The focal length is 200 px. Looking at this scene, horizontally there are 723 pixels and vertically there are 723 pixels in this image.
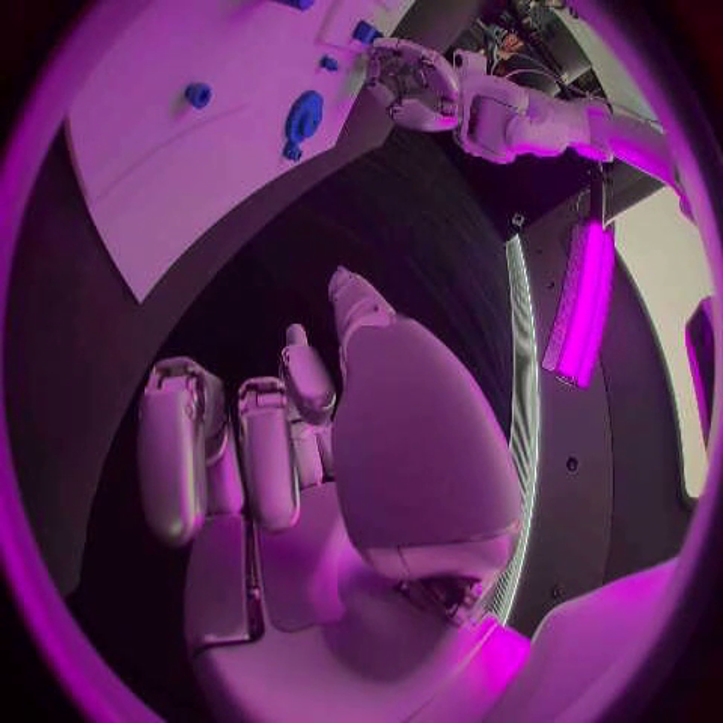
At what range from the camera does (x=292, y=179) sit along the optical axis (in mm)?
297

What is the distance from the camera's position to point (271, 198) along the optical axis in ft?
0.915

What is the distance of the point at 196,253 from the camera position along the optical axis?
19.3cm

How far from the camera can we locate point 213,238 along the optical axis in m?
0.206

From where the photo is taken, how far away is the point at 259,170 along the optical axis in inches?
7.79

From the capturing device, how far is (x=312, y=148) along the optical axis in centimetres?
26.9

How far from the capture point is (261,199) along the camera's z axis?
25.5cm

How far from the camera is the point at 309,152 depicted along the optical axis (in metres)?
0.275

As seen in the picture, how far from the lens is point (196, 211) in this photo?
0.478 feet
